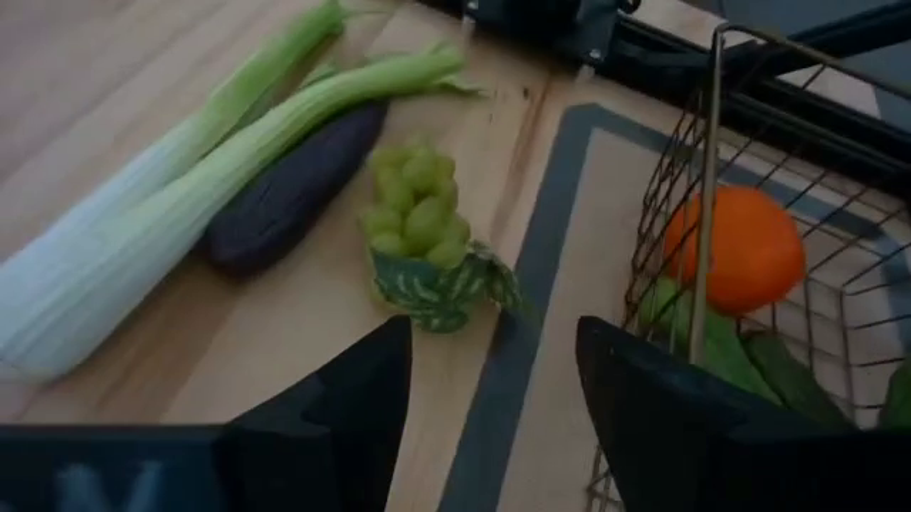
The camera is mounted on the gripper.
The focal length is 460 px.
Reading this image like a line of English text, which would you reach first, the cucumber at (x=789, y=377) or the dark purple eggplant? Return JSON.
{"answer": "the dark purple eggplant"}
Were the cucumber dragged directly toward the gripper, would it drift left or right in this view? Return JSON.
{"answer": "left"}
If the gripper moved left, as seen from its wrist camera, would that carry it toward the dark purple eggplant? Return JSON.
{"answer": "yes"}
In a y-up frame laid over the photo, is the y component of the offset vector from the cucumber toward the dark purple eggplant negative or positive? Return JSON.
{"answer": "positive"}
